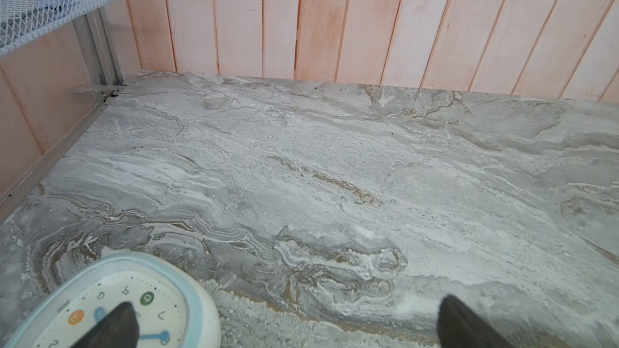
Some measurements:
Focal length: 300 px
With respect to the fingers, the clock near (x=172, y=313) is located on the left.
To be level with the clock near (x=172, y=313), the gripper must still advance 5.0 centimeters.
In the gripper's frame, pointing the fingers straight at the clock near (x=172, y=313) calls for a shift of 6.2 centimeters left and 6.7 centimeters down.
